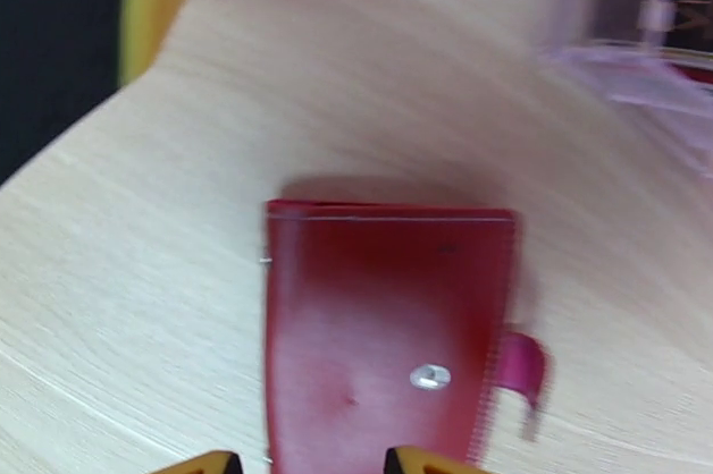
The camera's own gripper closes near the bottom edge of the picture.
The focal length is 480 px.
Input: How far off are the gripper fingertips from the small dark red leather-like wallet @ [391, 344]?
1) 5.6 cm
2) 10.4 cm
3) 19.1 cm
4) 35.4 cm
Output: 1
